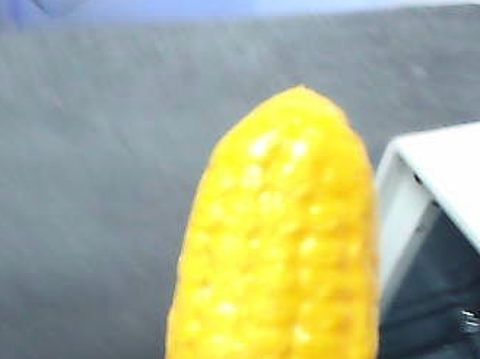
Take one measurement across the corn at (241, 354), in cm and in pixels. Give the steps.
True span ~ 3.2 cm
Opposite edges: (167, 353), (374, 358)
Span in the image = sqrt((374 - 167)**2 + (358 - 353)**2) = 207 px
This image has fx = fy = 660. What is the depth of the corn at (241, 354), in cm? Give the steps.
Distance from the camera = focal length * true span / span in the image = 660 * 3.2 / 207 = 10.2 cm
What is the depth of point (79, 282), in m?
0.460
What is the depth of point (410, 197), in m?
0.298
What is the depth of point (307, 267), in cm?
9.6
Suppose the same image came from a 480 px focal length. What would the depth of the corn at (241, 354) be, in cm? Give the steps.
Distance from the camera = focal length * true span / span in the image = 480 * 3.2 / 207 = 7.4 cm
